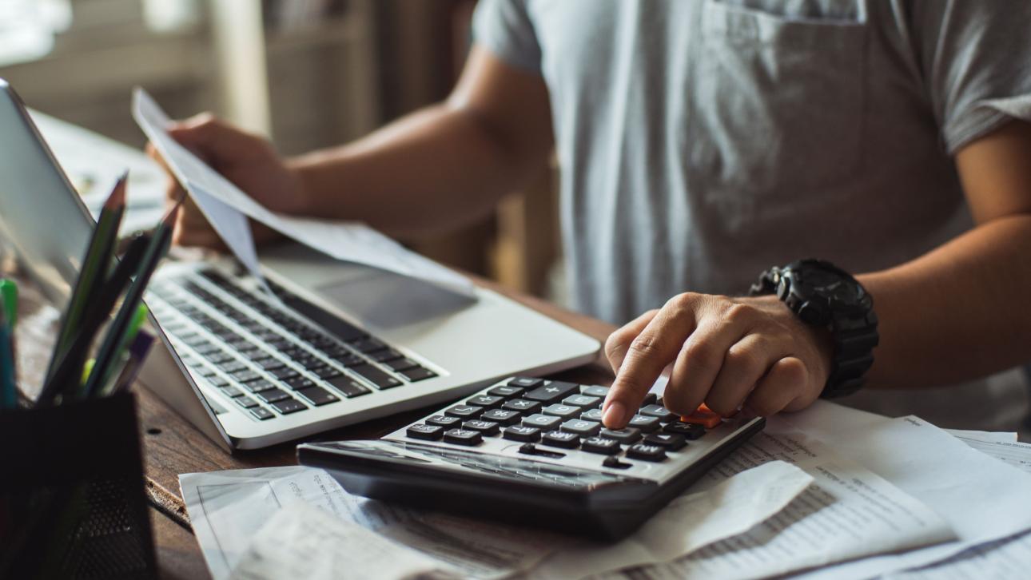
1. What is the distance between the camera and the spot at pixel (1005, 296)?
Its depth is about 79.9 cm.
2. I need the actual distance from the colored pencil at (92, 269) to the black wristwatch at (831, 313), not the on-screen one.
Close to 33.5 cm.
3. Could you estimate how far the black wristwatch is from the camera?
About 72.4 cm from the camera.
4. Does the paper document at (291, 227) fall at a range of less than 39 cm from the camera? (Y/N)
N
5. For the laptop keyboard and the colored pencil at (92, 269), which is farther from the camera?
The laptop keyboard, by depth.
